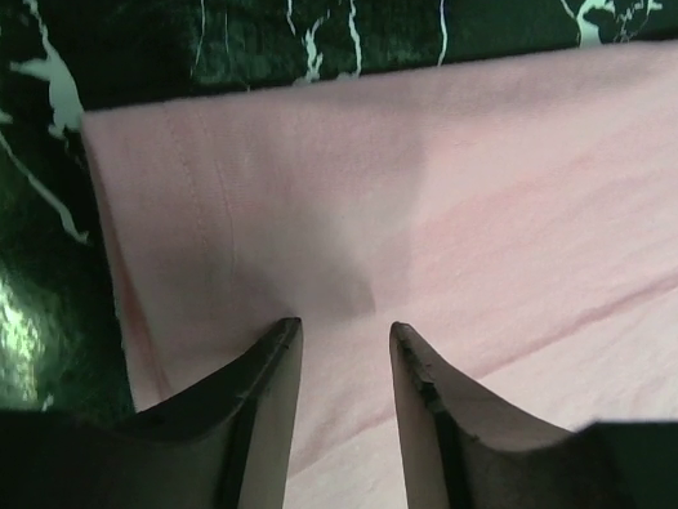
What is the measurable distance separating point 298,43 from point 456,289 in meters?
0.10

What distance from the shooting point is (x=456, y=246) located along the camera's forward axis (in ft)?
0.56

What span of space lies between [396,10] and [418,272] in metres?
0.08

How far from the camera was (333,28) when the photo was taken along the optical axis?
12.3 cm

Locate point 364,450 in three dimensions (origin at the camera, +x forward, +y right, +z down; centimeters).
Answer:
(19.2, 1.0, 7.6)

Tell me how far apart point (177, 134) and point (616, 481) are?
0.11 meters

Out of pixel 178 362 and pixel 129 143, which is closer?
pixel 129 143

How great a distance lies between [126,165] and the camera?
114mm

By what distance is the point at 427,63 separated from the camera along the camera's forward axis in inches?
5.42

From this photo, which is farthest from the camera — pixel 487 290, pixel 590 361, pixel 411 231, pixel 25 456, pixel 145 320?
pixel 590 361

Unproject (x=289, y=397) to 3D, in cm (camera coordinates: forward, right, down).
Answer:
(13.3, -1.3, 3.8)

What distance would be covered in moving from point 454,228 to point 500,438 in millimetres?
108

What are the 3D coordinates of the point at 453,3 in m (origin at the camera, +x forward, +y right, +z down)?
(0.134, 0.030, -0.067)

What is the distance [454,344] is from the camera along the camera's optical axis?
7.40 inches

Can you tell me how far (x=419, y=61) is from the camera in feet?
0.45

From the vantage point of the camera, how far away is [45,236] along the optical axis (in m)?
0.11

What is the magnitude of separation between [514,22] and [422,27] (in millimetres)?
32

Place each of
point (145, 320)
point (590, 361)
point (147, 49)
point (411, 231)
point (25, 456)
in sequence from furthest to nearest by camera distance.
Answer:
point (590, 361), point (411, 231), point (145, 320), point (147, 49), point (25, 456)

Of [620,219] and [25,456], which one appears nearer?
[25,456]

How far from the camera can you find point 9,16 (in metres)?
0.10

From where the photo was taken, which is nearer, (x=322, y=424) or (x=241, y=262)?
(x=241, y=262)

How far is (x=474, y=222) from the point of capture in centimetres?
16.9
